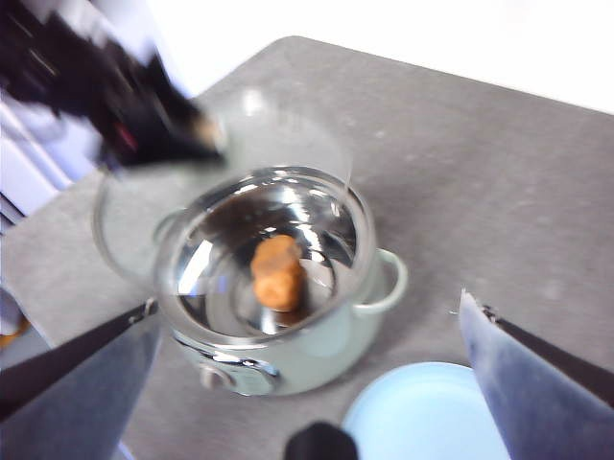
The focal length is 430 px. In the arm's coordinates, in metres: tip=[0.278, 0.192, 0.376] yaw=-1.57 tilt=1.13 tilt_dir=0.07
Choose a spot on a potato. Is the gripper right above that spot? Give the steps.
Potato: at (278, 271)
Spot straight below the gripper: below the image
Offset right in the image: about -0.075 m
Offset up in the image: about 0.215 m
Image right, in the arm's axes = (cos(yaw), sin(yaw)) = (cos(-1.57), sin(-1.57)) = (0.001, -1.000)
Image up, in the arm's axes = (-sin(yaw), cos(yaw)) = (1.000, 0.001)
Move = offset right * image right + offset up * image up = -0.075 * (0.001, -1.000) + 0.215 * (1.000, 0.001) = (0.215, 0.075) m
Goal = tip + move = (0.278, 0.192) + (0.215, 0.075) = (0.493, 0.267) m
Distance to move = sqrt(0.215^2 + 0.075^2) = 0.228 m
Lined up (within 0.02 m)? 0.228 >= 0.02, so no
